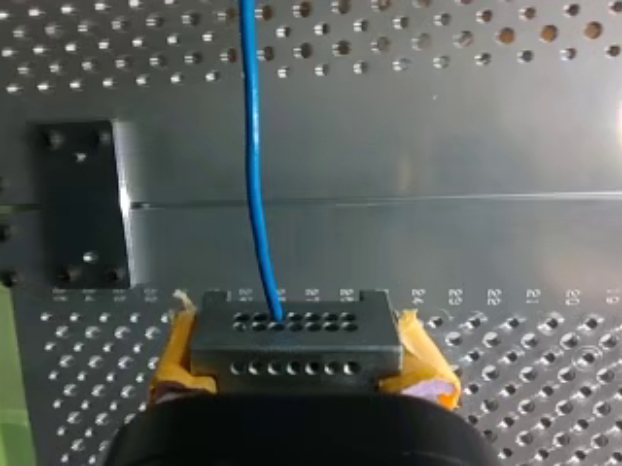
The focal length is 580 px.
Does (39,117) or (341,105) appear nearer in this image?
(341,105)

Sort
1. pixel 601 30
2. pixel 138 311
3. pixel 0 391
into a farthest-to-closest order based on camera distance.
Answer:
pixel 0 391 → pixel 138 311 → pixel 601 30

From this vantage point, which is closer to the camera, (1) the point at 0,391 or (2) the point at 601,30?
(2) the point at 601,30

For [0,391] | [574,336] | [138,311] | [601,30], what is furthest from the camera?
[0,391]

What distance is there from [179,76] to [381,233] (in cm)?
14.2

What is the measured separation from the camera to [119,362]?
364mm

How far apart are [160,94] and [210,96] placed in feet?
0.095

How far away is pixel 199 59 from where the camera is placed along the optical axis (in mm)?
319

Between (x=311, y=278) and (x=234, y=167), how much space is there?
0.253 feet

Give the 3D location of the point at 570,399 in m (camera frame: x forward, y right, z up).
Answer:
(0.331, 0.144, -0.093)

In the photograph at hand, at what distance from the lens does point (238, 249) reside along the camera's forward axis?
0.338 meters

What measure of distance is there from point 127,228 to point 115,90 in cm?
7.9

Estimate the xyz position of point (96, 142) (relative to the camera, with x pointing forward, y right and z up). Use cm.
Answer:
(33.1, -12.2, 5.2)

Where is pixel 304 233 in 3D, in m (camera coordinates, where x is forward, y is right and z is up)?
(0.331, -0.004, -0.001)

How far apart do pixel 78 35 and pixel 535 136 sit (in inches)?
9.86

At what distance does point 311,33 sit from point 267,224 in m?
0.105

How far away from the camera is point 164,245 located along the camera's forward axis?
0.344 metres

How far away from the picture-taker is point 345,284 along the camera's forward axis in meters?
0.334

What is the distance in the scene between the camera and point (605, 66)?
0.294 meters

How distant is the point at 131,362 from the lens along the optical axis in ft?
1.197

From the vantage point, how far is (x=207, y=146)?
0.328 m

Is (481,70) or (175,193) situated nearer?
(481,70)

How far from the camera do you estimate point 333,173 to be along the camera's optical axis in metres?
0.322
